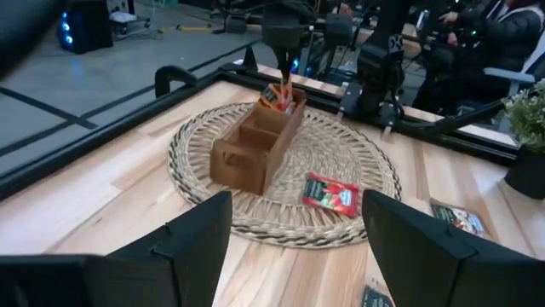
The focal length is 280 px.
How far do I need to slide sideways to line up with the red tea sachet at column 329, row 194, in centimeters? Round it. right: 7
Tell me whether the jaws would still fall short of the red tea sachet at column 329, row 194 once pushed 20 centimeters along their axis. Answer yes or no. Yes.
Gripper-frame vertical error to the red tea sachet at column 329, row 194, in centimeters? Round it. down: 13
